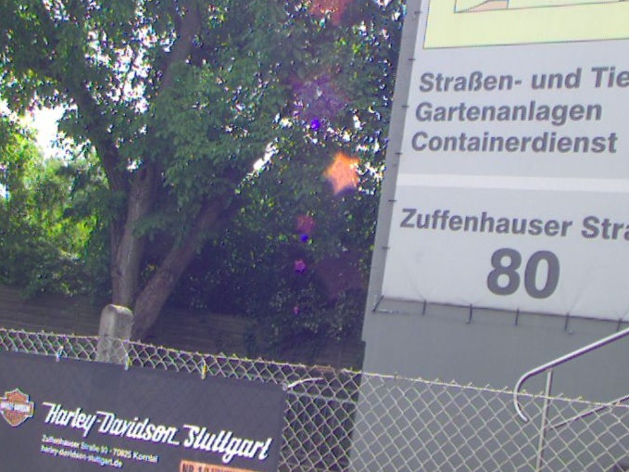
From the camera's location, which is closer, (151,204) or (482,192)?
(482,192)

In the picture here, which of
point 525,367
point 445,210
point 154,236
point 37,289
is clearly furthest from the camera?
point 37,289

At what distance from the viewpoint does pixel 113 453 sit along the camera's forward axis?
15.2 ft

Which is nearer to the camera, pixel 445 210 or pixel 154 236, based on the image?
pixel 445 210

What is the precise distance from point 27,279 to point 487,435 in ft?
39.5

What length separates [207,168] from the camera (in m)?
15.3

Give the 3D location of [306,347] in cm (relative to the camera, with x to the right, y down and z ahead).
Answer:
(-17, 198, 1681)

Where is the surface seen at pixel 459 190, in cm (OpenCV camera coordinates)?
(150, -43, 971)

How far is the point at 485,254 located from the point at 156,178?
28.0ft

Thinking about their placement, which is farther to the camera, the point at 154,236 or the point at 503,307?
the point at 154,236

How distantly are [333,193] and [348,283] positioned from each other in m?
3.67

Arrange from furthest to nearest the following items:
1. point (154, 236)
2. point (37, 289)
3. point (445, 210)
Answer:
point (37, 289) → point (154, 236) → point (445, 210)

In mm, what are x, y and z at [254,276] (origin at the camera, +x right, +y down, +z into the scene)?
(-1216, 796, 18265)

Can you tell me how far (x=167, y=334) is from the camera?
690 inches

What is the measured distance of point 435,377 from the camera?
9451 millimetres

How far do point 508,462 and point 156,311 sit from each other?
8.77 m

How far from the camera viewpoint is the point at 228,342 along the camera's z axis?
17188 mm

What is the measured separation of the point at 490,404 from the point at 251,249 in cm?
991

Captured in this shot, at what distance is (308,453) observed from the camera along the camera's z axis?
4.15m

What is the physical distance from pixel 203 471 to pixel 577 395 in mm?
5351

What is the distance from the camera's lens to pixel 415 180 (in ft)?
32.6

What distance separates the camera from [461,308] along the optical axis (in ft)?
31.0

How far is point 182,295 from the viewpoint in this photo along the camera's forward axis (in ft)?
58.0
